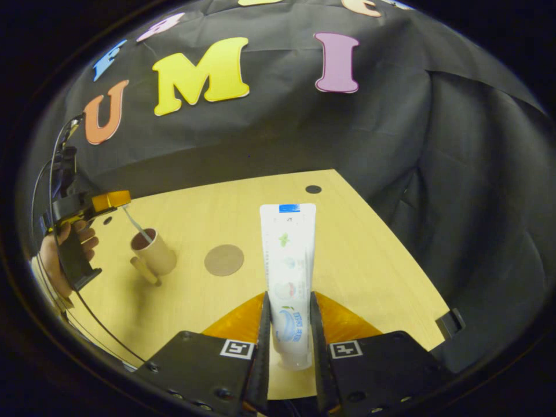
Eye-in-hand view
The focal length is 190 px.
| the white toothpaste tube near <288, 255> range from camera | 11 cm |
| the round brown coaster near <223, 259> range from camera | 37 cm |
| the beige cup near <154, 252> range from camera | 30 cm |
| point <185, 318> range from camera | 25 cm |
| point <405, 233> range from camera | 78 cm |
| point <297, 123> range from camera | 57 cm |
